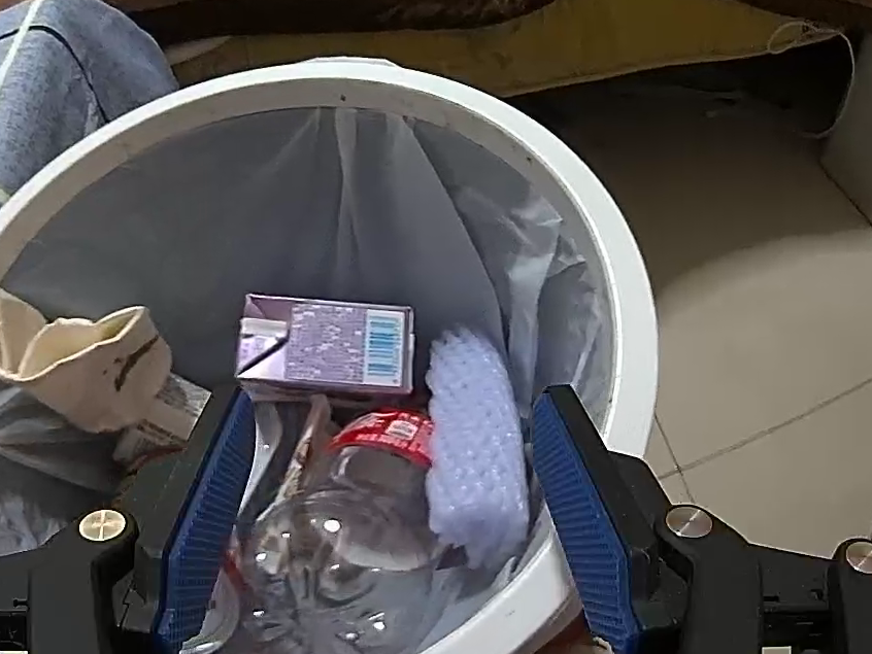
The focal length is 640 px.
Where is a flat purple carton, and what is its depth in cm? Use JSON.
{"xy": [325, 346], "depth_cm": 25.4}
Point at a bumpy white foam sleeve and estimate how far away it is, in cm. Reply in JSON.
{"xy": [474, 449], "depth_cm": 20.6}
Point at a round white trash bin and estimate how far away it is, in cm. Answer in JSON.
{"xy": [618, 274], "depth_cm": 16.8}
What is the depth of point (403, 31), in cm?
59.6
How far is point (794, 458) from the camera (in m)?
0.588
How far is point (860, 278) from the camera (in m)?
0.720
